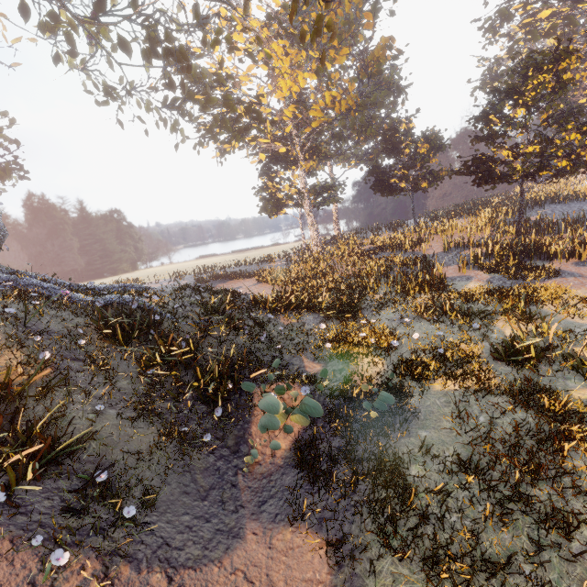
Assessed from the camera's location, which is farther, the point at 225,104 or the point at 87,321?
the point at 225,104

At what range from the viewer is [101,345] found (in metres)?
8.97

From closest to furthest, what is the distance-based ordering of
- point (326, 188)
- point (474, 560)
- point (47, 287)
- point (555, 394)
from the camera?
point (474, 560) → point (555, 394) → point (47, 287) → point (326, 188)

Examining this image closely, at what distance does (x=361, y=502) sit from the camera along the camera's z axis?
6047mm

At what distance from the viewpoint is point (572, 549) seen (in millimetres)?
4707

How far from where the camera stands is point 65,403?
6.80 m

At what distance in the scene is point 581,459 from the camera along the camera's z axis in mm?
5844

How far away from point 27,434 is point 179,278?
29638mm

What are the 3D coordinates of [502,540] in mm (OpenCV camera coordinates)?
(3616, 4283, 5086)

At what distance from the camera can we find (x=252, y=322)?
12.3 meters

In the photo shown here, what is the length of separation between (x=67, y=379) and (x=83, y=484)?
9.46 feet

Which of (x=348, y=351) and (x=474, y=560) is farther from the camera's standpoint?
(x=348, y=351)

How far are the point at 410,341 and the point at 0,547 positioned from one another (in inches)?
454

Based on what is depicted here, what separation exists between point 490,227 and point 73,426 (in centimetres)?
3324

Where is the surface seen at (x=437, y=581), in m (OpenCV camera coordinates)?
(2.36, 4.70, 4.79)

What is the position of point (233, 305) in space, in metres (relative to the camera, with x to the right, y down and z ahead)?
(-2.56, 0.53, 12.49)

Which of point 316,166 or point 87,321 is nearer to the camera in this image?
point 87,321

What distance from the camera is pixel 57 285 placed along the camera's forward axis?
34.4 ft

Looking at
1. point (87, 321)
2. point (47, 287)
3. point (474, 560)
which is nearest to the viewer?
point (474, 560)

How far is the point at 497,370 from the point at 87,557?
10617 millimetres

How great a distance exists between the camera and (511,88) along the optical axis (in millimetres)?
17688

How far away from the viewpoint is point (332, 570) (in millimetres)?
5223

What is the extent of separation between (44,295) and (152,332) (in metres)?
3.41
